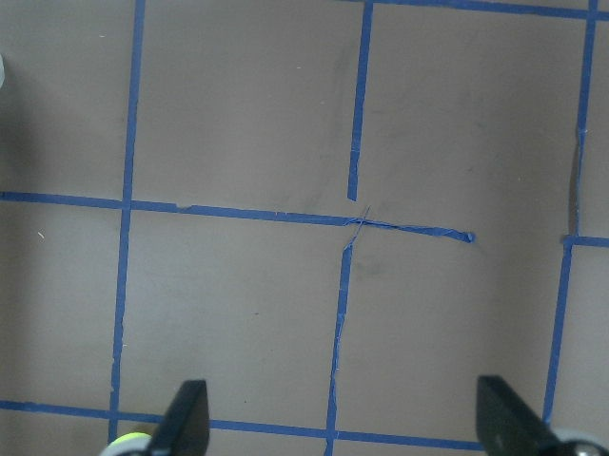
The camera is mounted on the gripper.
Prompt: How far into the scene is the point at (226, 263), counting from the camera? Answer in a sentence.
Response: The point at (226, 263) lies at roughly 483 mm from the camera.

Prompt: If I'm looking through this camera, how far away is the point at (326, 196)? Answer in a sentence.
Response: The range from the camera to the point at (326, 196) is 476 mm.

Prompt: Is the point at (16, 427) less than 300 mm away from where the picture was taken? Return a boolean.
Response: false

Prompt: Based on this photo, what's the distance between the point at (226, 263) and the point at (326, 196)? Answer in a sentence.
Response: The Euclidean distance from the point at (226, 263) to the point at (326, 196) measures 131 mm.

Prompt: what depth is the point at (461, 348) at
Answer in a sentence.
Response: In camera coordinates, the point at (461, 348) has a depth of 485 mm.

